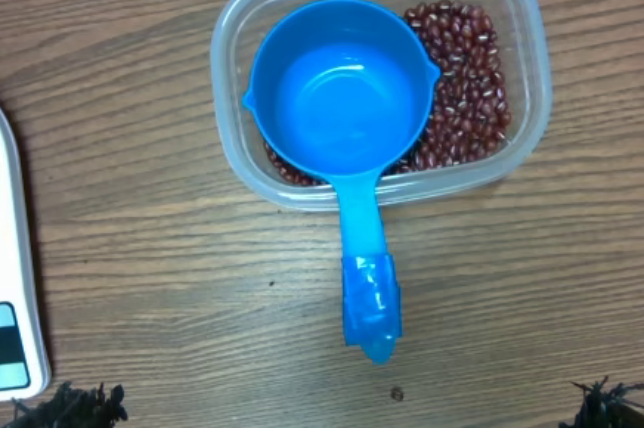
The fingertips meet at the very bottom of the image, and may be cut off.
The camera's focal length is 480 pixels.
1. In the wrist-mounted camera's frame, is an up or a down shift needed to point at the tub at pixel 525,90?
up
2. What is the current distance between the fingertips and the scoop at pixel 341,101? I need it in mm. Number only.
208
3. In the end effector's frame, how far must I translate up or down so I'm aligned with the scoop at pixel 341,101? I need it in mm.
up by 33
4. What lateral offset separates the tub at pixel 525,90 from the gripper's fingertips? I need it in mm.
right by 88
